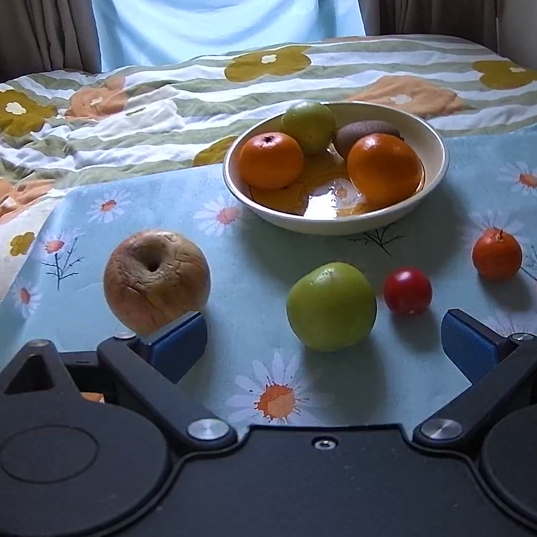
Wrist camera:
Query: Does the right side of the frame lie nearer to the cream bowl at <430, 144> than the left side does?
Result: yes
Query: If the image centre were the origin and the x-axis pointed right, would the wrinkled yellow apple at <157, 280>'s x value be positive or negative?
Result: negative
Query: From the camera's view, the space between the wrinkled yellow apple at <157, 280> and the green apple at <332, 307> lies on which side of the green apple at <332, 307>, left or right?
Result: left
